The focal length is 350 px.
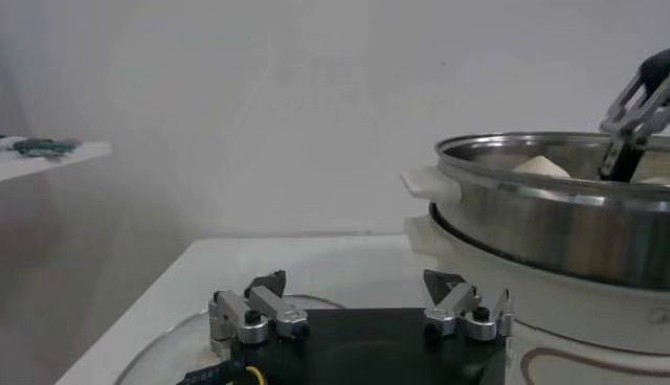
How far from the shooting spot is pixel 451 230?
332mm

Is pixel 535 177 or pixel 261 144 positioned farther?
pixel 261 144

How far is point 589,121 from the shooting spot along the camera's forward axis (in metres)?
0.64

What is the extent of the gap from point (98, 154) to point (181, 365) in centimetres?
35.7

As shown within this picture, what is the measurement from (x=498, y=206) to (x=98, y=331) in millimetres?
912

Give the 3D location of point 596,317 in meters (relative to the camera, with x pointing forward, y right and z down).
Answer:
(0.252, 0.191, 0.090)

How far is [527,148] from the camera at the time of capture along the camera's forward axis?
458mm

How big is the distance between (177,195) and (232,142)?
162 mm

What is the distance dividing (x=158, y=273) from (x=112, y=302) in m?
0.14

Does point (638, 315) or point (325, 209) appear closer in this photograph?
point (638, 315)

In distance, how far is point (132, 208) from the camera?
70.4 centimetres

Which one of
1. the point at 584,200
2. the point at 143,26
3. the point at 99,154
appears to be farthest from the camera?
the point at 143,26

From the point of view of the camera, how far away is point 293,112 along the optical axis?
64.1 centimetres

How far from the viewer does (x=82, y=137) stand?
0.66 m

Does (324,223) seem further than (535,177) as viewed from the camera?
Yes

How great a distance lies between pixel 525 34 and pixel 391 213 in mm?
400

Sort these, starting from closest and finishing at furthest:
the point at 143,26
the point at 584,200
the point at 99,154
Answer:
the point at 584,200 → the point at 99,154 → the point at 143,26

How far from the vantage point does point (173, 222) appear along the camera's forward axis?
2.332 ft

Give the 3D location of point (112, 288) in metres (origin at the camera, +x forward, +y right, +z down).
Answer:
(0.759, -0.503, 0.206)

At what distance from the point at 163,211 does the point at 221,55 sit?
0.33 metres

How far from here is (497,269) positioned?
0.944ft

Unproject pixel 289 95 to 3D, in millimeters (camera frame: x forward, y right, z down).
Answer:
(632, -90, -184)

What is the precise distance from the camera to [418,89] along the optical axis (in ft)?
2.05
